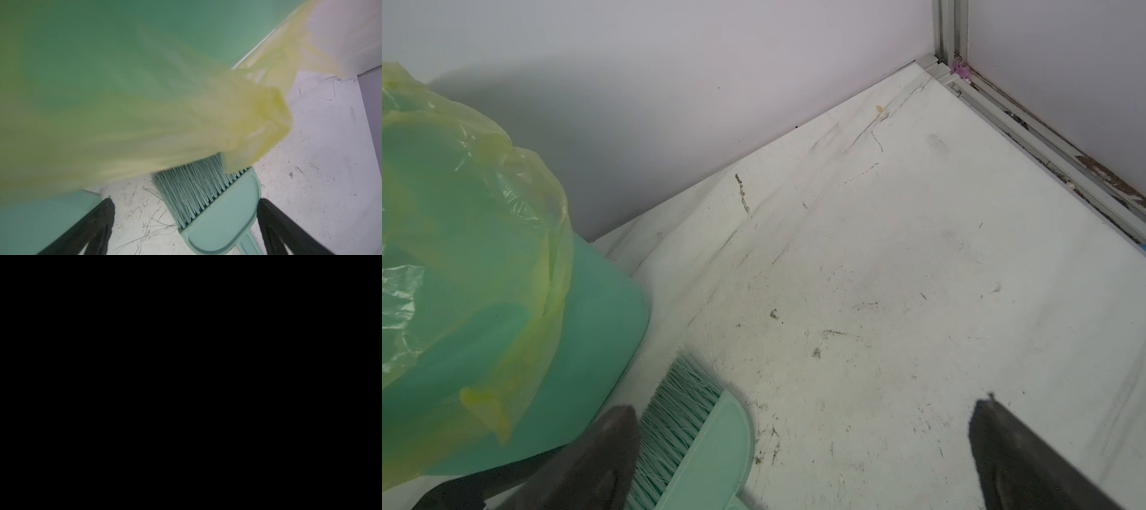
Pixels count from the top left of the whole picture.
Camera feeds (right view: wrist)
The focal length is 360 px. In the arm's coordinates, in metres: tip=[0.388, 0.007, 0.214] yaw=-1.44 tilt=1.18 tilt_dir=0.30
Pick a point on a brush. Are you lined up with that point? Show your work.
Brush: at (698, 458)
Spot straight below the gripper: (902, 482)
Gap right in the picture ≈ -0.159 m
Gap up in the picture ≈ 0.019 m
Picture right, in the arm's axes = (cos(yaw), sin(yaw)) = (cos(-1.44), sin(-1.44)) = (0.130, -0.991)
Picture up, in the arm's axes = (-sin(yaw), cos(yaw)) = (0.991, 0.130)
Move = gap right * picture right + gap up * picture up = -0.159 * (0.130, -0.991) + 0.019 * (0.991, 0.130) = (-0.002, 0.160) m
New position = tip + move = (0.388, 0.007) + (-0.002, 0.160) = (0.386, 0.167) m
Length of the move = sqrt((-0.002)^2 + 0.160^2) = 0.160 m
Lined up (within 0.02 m)? 0.160 >= 0.02, so no
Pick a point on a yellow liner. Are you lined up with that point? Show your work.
Yellow liner: at (464, 268)
Spot straight below the gripper: (902, 482)
Gap right in the picture ≈ -0.200 m
Gap up in the picture ≈ 0.086 m
Picture right, in the arm's axes = (cos(yaw), sin(yaw)) = (cos(-1.44), sin(-1.44)) = (0.130, -0.991)
Picture up, in the arm's axes = (-sin(yaw), cos(yaw)) = (0.991, 0.130)
Move = gap right * picture right + gap up * picture up = -0.200 * (0.130, -0.991) + 0.086 * (0.991, 0.130) = (0.059, 0.209) m
New position = tip + move = (0.388, 0.007) + (0.059, 0.209) = (0.447, 0.216) m
Length of the move = sqrt(0.059^2 + 0.209^2) = 0.217 m
Lined up (within 0.02 m)? 0.217 >= 0.02, so no
